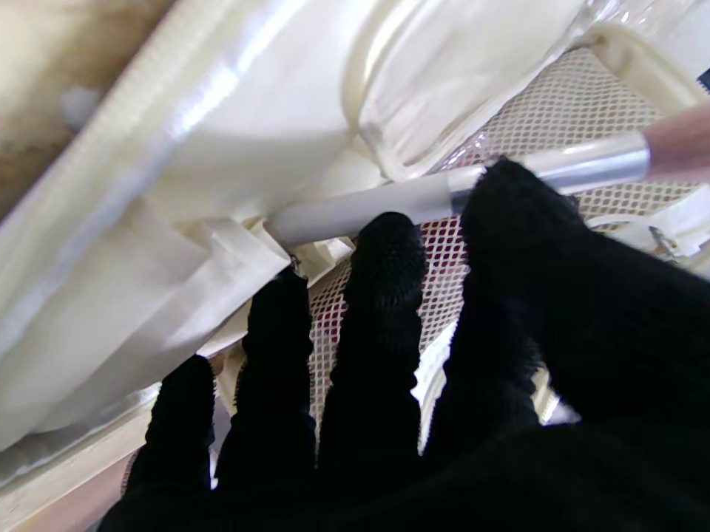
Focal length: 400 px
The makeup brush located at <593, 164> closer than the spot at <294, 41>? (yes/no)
no
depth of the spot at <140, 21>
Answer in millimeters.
I'd say 53 millimeters.
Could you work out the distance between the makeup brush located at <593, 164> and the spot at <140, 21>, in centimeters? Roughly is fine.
roughly 11 centimeters
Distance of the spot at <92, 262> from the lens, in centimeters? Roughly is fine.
About 7 centimeters from the camera.
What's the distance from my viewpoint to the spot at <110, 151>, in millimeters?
I'd say 56 millimeters.
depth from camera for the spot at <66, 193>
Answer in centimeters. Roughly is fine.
I'd say 6 centimeters.
